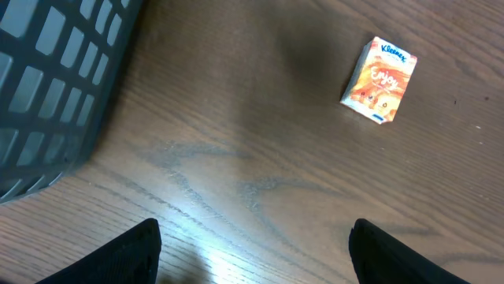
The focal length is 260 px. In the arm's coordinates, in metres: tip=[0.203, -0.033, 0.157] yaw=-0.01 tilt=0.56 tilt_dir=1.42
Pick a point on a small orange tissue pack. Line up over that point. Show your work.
Small orange tissue pack: at (373, 95)
Spot straight below the gripper: (238, 191)
Error right in the image: about 0.129 m
Error up in the image: about 0.094 m
Image right, in the arm's axes = (cos(yaw), sin(yaw)) = (cos(-0.01), sin(-0.01)) = (1.000, -0.010)
Image up, in the arm's axes = (-sin(yaw), cos(yaw)) = (0.010, 1.000)
Move = error right * image right + error up * image up = 0.129 * (1.000, -0.010) + 0.094 * (0.010, 1.000) = (0.130, 0.093) m
New position = tip + move = (0.203, -0.033) + (0.130, 0.093) = (0.333, 0.060) m
Distance to move = sqrt(0.130^2 + 0.093^2) = 0.160 m
Already lined up (within 0.02 m)? 0.160 >= 0.02, so no
